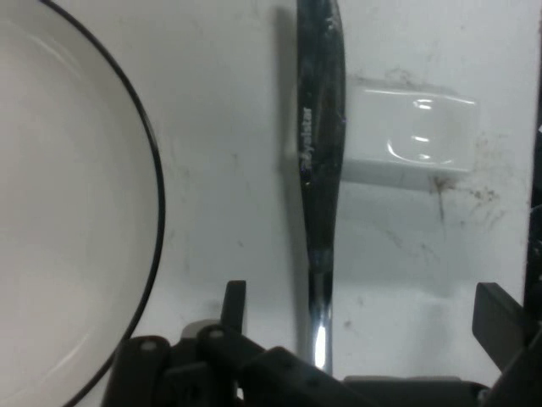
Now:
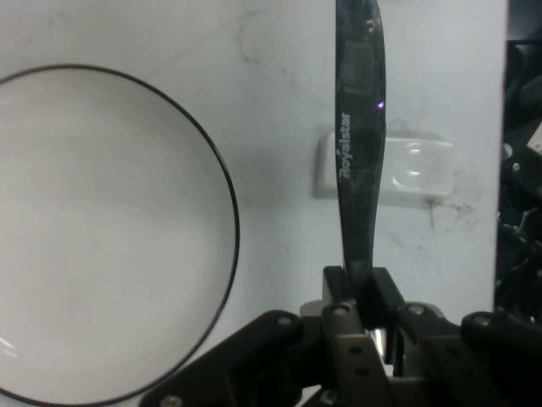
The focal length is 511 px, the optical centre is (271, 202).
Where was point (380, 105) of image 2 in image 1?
moved
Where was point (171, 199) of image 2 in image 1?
[75, 166]
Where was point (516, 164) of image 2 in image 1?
hidden
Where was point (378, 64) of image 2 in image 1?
moved
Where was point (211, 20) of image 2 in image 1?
out of view
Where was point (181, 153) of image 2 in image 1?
[92, 101]
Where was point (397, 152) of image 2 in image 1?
[397, 110]
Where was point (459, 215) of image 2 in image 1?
[478, 204]
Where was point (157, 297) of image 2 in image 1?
[50, 305]
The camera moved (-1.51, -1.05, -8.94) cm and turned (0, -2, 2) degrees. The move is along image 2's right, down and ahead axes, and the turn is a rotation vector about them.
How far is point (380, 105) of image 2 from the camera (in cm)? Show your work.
Same point in image 1: it moved, so can't triangulate
Depth by eye ≈ 16.8 cm
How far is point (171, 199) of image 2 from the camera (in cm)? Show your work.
Same point in image 1: (75, 166)
Lens distortion: small
Without the rotation = (75, 166) rotated by (0, 2, -2) degrees = (94, 173)
Disparity in x = 94 - 171 = -77 px
Pixels from centre = 94 - 271 = -177 px
Depth = (focal length * move right - pixels from centre * move ahead) / disparity = (511 * (-1.51) - (-177) * (-8.94)) / (-77) = (-771.61 - 1582.38) / (-77) = -2353.99 / (-77) = 30.6 cm
